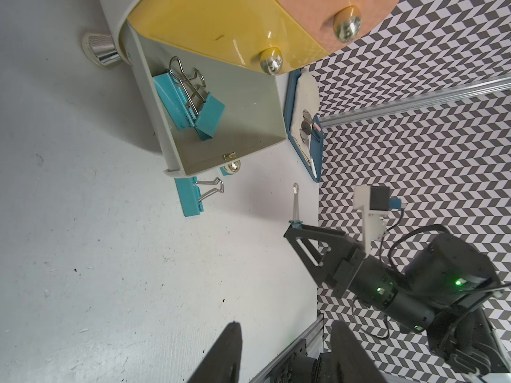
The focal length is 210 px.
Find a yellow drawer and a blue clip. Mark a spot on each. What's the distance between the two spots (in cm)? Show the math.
Yellow drawer: pixel (227, 29), depth ≈ 15.7 cm
Blue clip: pixel (191, 198), depth ≈ 28.0 cm
Gap in the image plane ≈ 13.6 cm
Depth gap = 28.0 - 15.7 = 12.3 cm
Distance = √(gap in the image plane² + depth gap²) = √(13.6² + 12.3²) = 18.3 cm
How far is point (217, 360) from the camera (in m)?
0.068
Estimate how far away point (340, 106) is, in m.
0.822
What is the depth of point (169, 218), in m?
0.263
